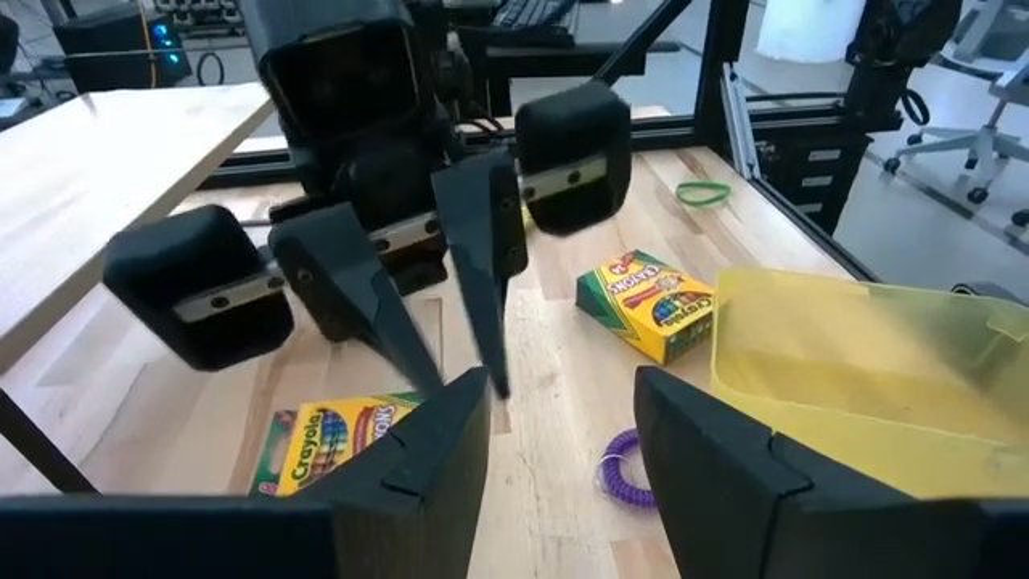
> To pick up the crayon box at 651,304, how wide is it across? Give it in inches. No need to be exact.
about 4 in
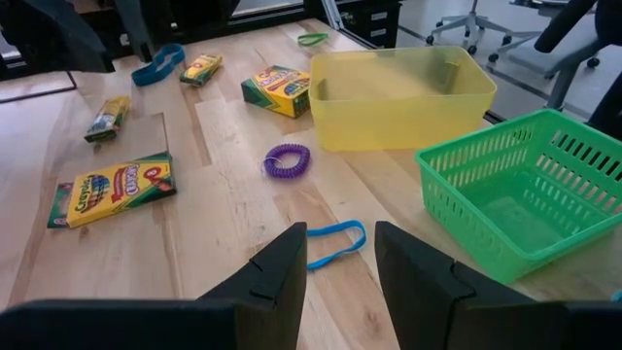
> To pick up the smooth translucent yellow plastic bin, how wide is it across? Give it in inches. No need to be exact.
about 7 in
